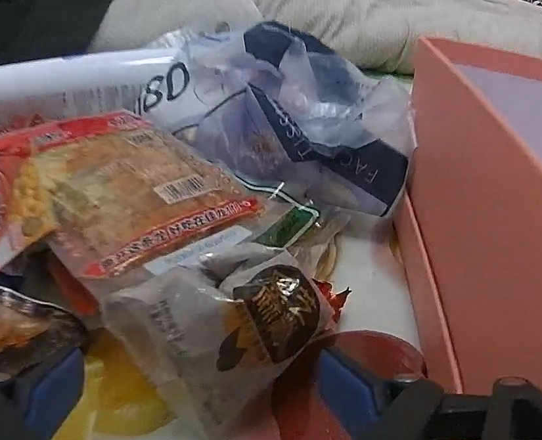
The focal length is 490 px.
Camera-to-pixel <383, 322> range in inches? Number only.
9.7
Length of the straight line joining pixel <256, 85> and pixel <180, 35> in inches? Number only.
9.1
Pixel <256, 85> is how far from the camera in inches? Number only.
11.8
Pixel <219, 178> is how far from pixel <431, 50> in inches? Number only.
5.5
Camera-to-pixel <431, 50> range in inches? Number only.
9.9
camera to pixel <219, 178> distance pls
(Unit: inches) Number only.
10.6
